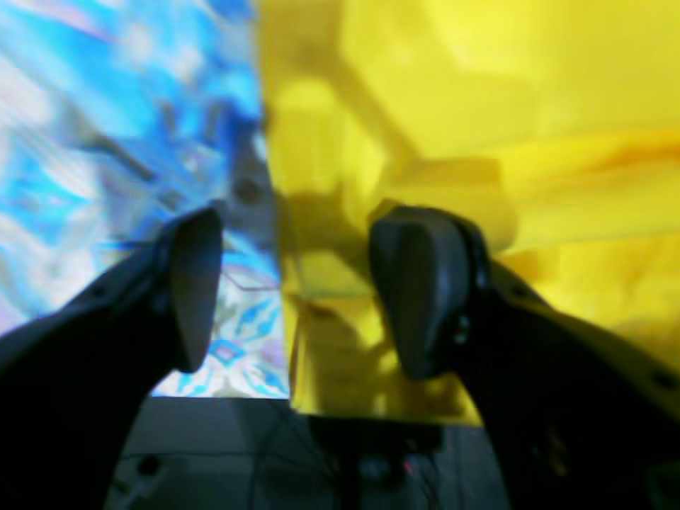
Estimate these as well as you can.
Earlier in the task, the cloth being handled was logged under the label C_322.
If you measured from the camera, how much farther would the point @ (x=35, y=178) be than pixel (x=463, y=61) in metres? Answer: 0.021
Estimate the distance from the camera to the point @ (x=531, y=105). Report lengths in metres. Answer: 0.121
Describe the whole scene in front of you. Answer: A creased yellow cloth fills much of the right side, next to a shiny-looking blue and white patterned surface on the left. Your two dark gripper fingers reach in from the sides, and below the fabric is a dark, blurry area with what look like thin cables.
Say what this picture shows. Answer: Two dark gripper fingers are in front of a bright yellow fabric and a blue-and-white patterned surface.
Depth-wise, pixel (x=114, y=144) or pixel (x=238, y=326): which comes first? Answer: pixel (x=114, y=144)
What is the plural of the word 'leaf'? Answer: Leaves.
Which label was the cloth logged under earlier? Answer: It was logged under the label C_322.
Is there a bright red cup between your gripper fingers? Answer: No, there isn't.
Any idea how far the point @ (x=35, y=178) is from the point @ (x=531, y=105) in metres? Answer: 0.173
